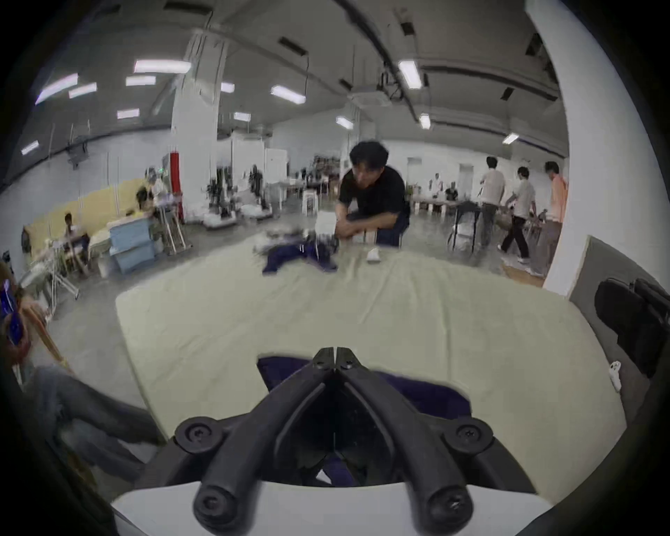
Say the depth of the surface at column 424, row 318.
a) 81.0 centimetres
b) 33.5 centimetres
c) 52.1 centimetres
c
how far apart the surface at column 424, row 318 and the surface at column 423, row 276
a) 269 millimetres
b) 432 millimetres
a
